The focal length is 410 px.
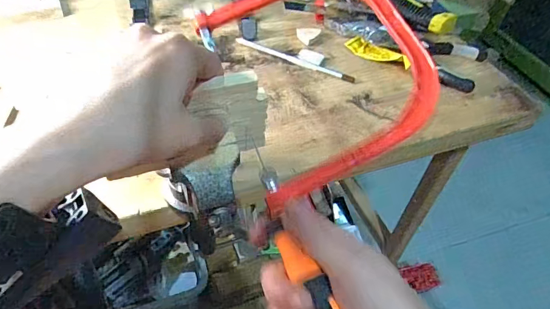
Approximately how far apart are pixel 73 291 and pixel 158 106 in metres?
0.61

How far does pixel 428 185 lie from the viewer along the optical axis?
2.214 ft

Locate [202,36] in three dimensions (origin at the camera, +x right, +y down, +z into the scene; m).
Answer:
(-0.059, -0.097, 0.334)

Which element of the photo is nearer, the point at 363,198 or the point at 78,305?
the point at 78,305

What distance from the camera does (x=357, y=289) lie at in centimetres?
22.0

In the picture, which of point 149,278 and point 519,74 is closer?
point 149,278

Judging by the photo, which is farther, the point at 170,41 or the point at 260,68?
the point at 260,68

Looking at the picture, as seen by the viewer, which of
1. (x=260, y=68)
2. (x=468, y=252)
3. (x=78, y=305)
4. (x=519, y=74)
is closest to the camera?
(x=260, y=68)

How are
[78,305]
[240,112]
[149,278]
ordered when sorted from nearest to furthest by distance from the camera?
[240,112], [78,305], [149,278]

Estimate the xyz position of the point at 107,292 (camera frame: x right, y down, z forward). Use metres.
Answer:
(-0.300, 0.248, 0.734)

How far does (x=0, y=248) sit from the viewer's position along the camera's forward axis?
0.18 metres

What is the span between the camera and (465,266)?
52.36 inches

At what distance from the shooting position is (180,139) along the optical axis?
22.3 centimetres

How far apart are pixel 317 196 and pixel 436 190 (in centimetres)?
33.6

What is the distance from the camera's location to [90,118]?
0.640ft

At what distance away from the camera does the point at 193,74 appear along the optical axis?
8.87 inches

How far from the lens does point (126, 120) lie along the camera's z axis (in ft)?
0.66

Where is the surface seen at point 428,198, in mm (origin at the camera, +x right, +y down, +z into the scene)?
(259, 74, 689)

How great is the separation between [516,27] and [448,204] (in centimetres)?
71.2

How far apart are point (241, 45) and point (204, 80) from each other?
0.30 meters

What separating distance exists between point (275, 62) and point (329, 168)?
0.29 metres

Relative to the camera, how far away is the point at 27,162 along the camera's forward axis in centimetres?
18.1

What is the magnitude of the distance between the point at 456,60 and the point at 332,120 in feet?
0.71
